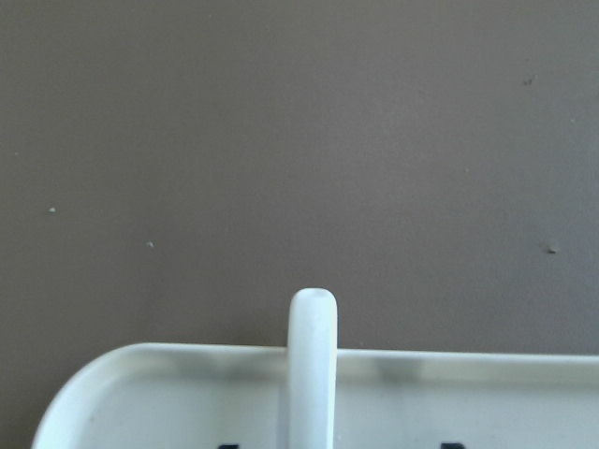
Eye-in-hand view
**Question:** What distance is point x=409, y=66 from the camera at (cm)? No need to be exact. Write numbers in words.
**Answer:** Twenty-three centimetres.

**Question:** What distance is point x=419, y=427 from the camera at (cm)? No need to be exact. Write numbers in words.
**Answer:** Fifteen centimetres.

**Question:** What distance is point x=246, y=319 from the camera at (cm)? No need to be exact. Write numbers in words.
**Answer:** Seventeen centimetres.

**Question:** What distance is point x=197, y=141 from the camera at (cm)? No need to be exact. Write numbers in words.
**Answer:** Twenty-one centimetres.

**Question:** What distance is point x=29, y=46 from the camera at (cm)? No need to be exact. Write numbers in words.
**Answer:** Twenty-five centimetres.

